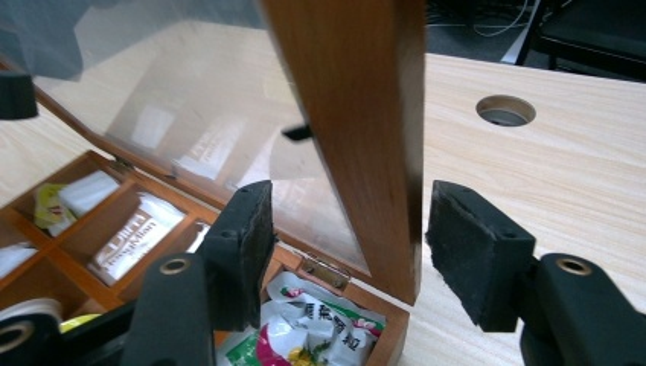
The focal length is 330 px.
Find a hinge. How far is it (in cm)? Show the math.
Position in the image: (328, 273)
Edges: (302, 260), (347, 283)
Apparent size = sqrt((347 - 302)^2 + (283 - 260)^2) = 51 px
Physical size: about 2.5 cm
Depth = focal length * physical size / apparent size = 330 * 2.5 / 51 = 16.2 cm
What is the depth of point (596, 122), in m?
0.28
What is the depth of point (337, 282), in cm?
15.3
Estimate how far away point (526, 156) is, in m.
0.26
